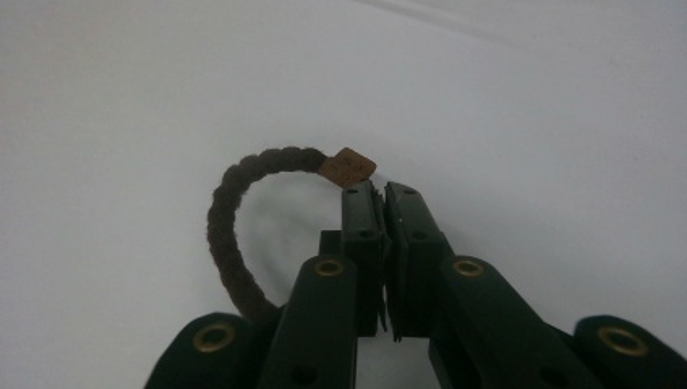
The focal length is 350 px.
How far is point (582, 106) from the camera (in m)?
0.160
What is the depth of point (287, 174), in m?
0.150
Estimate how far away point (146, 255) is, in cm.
13.7
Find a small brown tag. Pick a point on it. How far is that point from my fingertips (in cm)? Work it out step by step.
Where the fingertips would meet: pixel (370, 214), depth ≈ 11.2 cm
Small brown tag: pixel (347, 169), depth ≈ 12.7 cm
Ahead = object depth − fingertip depth = 12.7 − 11.2 = 1.5 cm
Right of the fingertips ≈ -0.7 cm
Down from the fingertips ≈ -1.5 cm
Total distance = √(ahead² + right² + down²) = √(1.5² + (-0.7)² + (-1.5)²) = 2.2 cm
